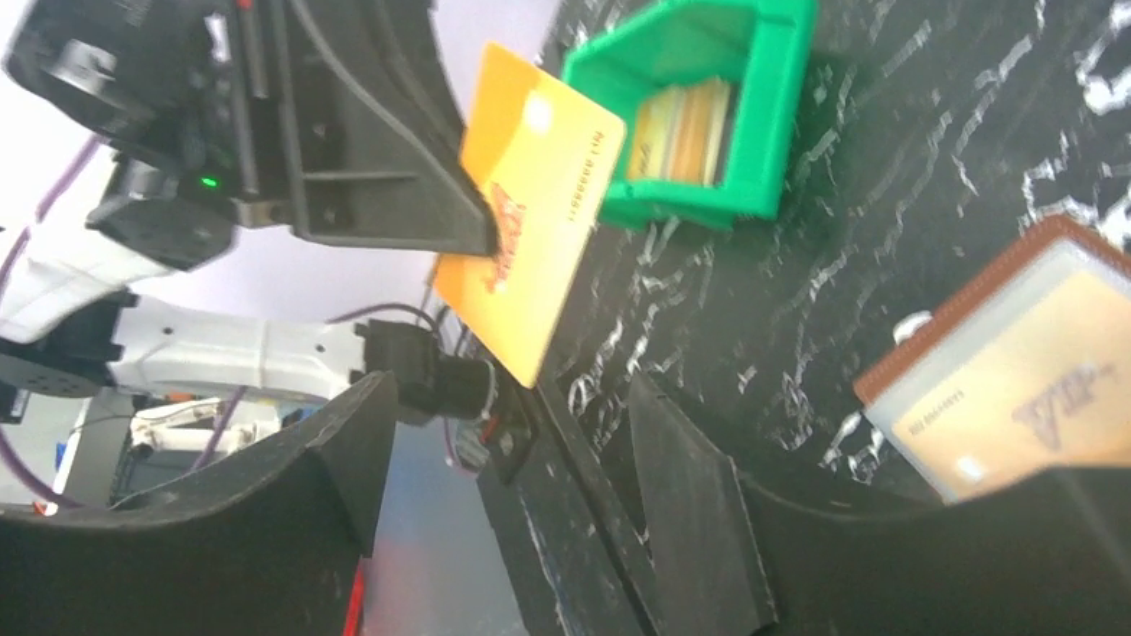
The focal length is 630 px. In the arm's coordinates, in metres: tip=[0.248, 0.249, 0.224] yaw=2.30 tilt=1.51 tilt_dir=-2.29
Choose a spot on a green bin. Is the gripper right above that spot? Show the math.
Green bin: at (724, 31)
Where the gripper would land: (979, 484)
Error right in the picture ≈ -0.012 m
Error up in the picture ≈ 0.259 m
Picture right, in the arm's axes = (cos(yaw), sin(yaw)) = (cos(2.30), sin(2.30)) = (-0.666, 0.746)
Picture up, in the arm's axes = (-sin(yaw), cos(yaw)) = (-0.746, -0.666)
Move = error right * picture right + error up * picture up = -0.012 * (-0.666, 0.746) + 0.259 * (-0.746, -0.666) = (-0.185, -0.181) m
Goal = tip + move = (0.248, 0.249) + (-0.185, -0.181) = (0.063, 0.068) m
Distance to move = sqrt((-0.185)^2 + (-0.181)^2) = 0.259 m
Lined up (within 0.02 m)? 0.259 >= 0.02, so no
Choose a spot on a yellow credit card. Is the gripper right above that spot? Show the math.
Yellow credit card: at (543, 136)
Where the gripper would land: (979, 484)
Error right in the picture ≈ 0.028 m (measured in the arm's xy plane; from this camera angle, the point appears left of the landing spot)
Error up in the picture ≈ 0.055 m
Picture right, in the arm's axes = (cos(yaw), sin(yaw)) = (cos(2.30), sin(2.30)) = (-0.666, 0.746)
Picture up, in the arm's axes = (-sin(yaw), cos(yaw)) = (-0.746, -0.666)
Move = error right * picture right + error up * picture up = 0.028 * (-0.666, 0.746) + 0.055 * (-0.746, -0.666) = (-0.060, -0.016) m
Goal = tip + move = (0.248, 0.249) + (-0.060, -0.016) = (0.188, 0.233) m
Distance to move = sqrt((-0.060)^2 + (-0.016)^2) = 0.062 m
Lined up (within 0.02 m)? 0.062 >= 0.02, so no
